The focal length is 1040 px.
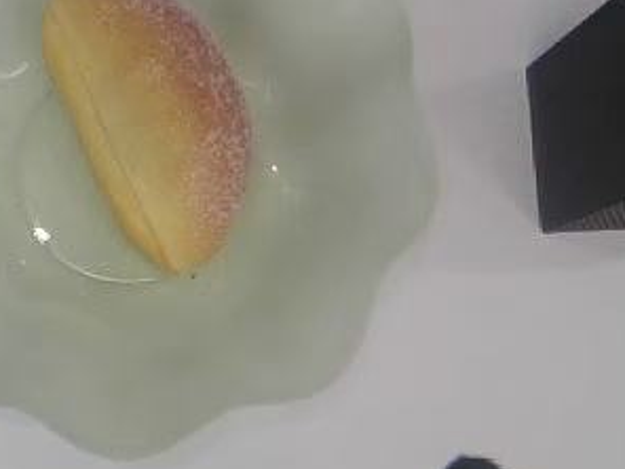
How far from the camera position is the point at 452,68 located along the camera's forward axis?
450 millimetres

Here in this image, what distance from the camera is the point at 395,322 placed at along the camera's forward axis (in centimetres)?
42.6

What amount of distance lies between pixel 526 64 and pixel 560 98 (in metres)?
0.040

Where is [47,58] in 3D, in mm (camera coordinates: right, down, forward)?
(-99, -66, 382)

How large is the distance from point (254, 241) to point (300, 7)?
0.304ft

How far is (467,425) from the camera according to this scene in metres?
0.424

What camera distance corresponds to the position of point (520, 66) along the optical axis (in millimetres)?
456

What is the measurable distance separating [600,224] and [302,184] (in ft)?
0.385

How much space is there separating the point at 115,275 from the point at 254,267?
56 mm

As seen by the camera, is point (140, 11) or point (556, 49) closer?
point (140, 11)

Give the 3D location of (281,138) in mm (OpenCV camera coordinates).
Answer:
(-13, -39, 425)

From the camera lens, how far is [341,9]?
0.397m

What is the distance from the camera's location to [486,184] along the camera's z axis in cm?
44.4

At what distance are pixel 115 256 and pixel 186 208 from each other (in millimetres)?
59

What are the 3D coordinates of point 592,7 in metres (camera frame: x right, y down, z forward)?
(0.117, -0.096, 0.466)

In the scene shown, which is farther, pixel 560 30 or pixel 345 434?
pixel 560 30

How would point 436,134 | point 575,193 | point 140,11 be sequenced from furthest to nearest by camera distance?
point 436,134 → point 575,193 → point 140,11

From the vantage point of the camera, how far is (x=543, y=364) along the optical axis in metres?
0.435

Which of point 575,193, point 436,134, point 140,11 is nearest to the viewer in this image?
point 140,11

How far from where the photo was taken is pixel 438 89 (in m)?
0.447

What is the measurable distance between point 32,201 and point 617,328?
0.242 metres

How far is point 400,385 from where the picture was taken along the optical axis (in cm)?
42.2
